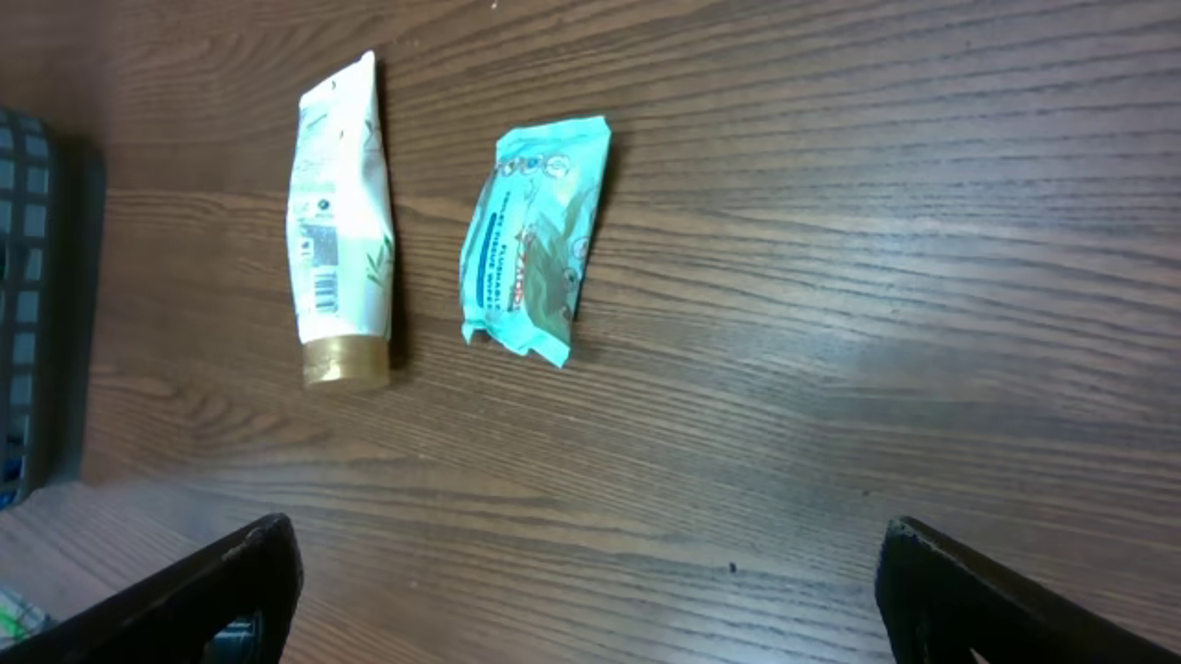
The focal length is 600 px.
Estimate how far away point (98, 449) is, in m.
0.55
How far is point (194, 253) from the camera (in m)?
0.48
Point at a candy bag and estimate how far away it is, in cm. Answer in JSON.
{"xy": [523, 259], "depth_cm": 29.0}
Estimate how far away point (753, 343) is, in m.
0.29
